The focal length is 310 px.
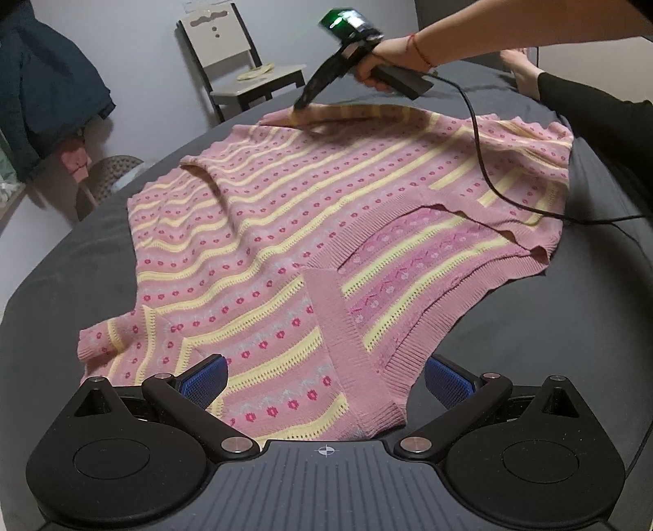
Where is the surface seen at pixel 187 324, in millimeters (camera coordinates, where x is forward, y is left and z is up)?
(257, 120, -39)

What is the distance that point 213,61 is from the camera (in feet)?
4.01

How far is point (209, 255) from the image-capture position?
1.008 ft

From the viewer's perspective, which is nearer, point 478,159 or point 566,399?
point 566,399

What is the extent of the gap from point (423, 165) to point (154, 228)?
36.6 cm

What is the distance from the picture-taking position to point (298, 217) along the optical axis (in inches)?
12.73

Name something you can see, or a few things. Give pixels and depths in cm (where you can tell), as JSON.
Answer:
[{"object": "pale chair", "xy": [219, 42], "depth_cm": 118.1}, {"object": "black cable", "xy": [486, 176]}, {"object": "pink knitted sweater", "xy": [286, 229], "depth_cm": 31.6}, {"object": "dark grey bed", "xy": [531, 347], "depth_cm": 18.7}, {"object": "dark blue garment", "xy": [45, 94]}]

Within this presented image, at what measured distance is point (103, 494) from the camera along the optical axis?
0.116 ft

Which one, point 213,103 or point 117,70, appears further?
point 213,103

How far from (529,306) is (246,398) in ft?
0.78

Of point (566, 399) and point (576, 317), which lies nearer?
point (566, 399)

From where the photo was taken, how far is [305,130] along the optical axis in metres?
0.46

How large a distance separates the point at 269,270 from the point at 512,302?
8.63 inches

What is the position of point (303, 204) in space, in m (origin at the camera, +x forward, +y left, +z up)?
(0.335, 0.020, 0.085)

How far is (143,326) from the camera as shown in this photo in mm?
260

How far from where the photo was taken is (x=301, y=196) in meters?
0.35

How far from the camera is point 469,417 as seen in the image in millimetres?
69

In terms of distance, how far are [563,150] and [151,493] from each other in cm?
53.0
